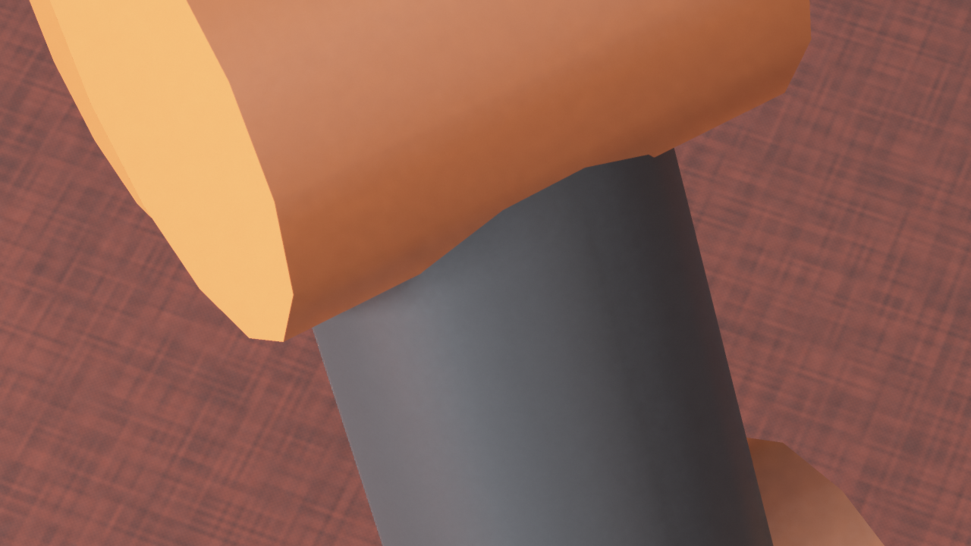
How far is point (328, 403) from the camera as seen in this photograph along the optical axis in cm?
87.7

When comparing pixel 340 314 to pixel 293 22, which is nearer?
pixel 293 22

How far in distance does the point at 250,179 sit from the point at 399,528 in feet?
0.317

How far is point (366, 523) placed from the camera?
0.857 meters

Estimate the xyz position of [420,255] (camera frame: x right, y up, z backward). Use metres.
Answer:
(-0.010, 0.003, -0.527)

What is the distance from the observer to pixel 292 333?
52.6cm

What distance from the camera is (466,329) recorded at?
1.772ft

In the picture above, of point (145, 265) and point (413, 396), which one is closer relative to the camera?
point (413, 396)

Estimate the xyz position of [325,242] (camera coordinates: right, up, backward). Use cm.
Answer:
(-2.4, 0.5, -50.6)

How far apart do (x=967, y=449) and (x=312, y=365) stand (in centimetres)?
17.3

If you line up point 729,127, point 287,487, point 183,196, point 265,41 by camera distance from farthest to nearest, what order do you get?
point 729,127 → point 287,487 → point 183,196 → point 265,41

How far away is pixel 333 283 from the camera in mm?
515

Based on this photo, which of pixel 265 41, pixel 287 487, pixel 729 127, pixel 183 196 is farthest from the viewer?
pixel 729 127

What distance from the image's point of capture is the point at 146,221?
909 mm

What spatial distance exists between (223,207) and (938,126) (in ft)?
1.446

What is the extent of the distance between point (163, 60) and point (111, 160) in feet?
0.714

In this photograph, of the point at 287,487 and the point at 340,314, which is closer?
the point at 340,314

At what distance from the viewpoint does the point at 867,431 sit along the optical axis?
87.4 cm

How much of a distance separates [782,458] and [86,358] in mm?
307

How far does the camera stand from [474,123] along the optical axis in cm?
50.8

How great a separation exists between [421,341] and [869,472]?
0.344 m

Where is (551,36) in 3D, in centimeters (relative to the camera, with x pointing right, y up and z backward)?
(1.0, 3.6, -50.8)

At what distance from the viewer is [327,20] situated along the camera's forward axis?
1.619 ft
